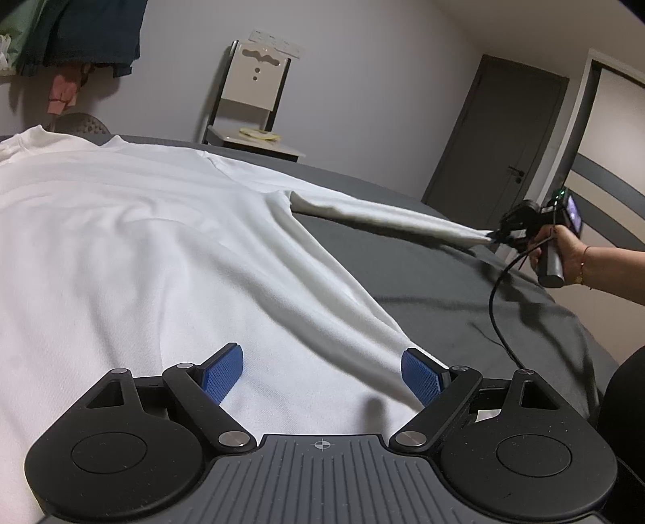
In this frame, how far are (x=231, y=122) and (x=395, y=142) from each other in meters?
1.279

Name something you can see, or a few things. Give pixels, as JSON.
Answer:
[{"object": "white sleeve", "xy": [387, 220]}, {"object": "dark grey bed cover", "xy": [464, 282]}, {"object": "white long-sleeved knit shirt", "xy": [133, 242]}]

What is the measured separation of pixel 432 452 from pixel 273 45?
186.0 centimetres

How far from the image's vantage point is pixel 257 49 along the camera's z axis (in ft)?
4.009

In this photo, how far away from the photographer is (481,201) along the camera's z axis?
2.406m

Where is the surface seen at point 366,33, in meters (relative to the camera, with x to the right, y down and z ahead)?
(0.258, -1.632, 1.484)

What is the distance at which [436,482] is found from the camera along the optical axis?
4.6 centimetres

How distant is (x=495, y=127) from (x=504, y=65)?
0.749 m

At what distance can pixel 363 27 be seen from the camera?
144.8cm

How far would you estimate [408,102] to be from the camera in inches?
77.66

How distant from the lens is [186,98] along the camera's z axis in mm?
1250

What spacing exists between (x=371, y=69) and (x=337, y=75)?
0.933ft

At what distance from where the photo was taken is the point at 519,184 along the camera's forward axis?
2.128 metres

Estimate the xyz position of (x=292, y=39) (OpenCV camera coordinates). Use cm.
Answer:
(-19.6, -138.4, 131.5)

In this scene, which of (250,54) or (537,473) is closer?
(537,473)

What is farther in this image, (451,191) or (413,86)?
(451,191)

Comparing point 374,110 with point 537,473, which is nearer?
point 537,473

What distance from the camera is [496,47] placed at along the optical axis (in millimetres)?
1862
